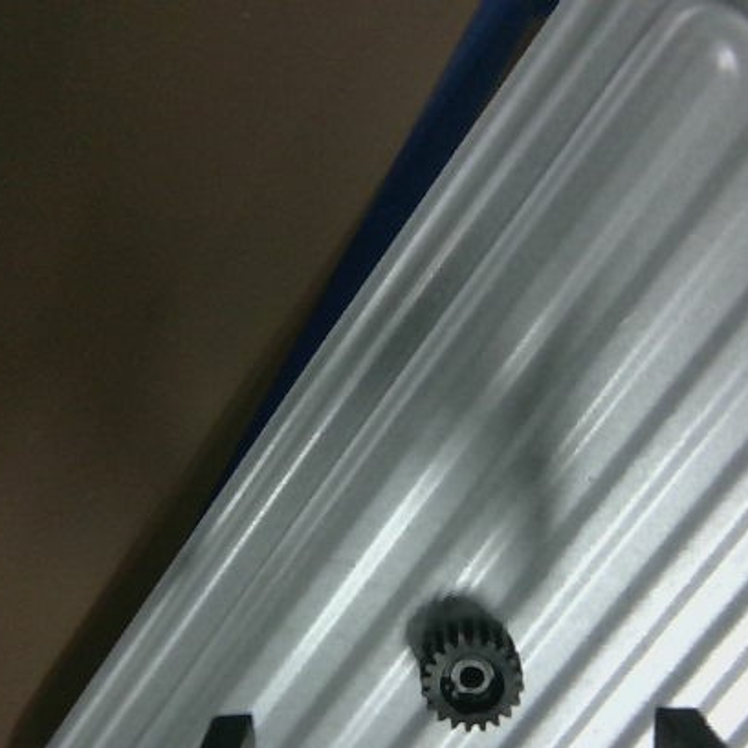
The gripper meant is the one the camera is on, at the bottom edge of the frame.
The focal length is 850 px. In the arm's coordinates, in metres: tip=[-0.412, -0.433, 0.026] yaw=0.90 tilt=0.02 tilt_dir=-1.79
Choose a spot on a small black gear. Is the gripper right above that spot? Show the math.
Small black gear: pixel (472, 673)
Spot straight below the gripper: (446, 706)
Offset right in the image: about 0.006 m
Offset up in the image: about 0.006 m
Image right, in the arm's axes = (cos(yaw), sin(yaw)) = (cos(0.90), sin(0.90)) = (0.622, 0.783)
Image up, in the arm's axes = (-sin(yaw), cos(yaw)) = (-0.783, 0.622)
Move = offset right * image right + offset up * image up = 0.006 * (0.622, 0.783) + 0.006 * (-0.783, 0.622) = (-0.001, 0.008) m
Goal = tip + move = (-0.412, -0.433) + (-0.001, 0.008) = (-0.413, -0.425) m
Length of the move = sqrt((-0.001)^2 + 0.008^2) = 0.008 m
Lined up (within 0.02 m)? 0.008 < 0.02, so yes
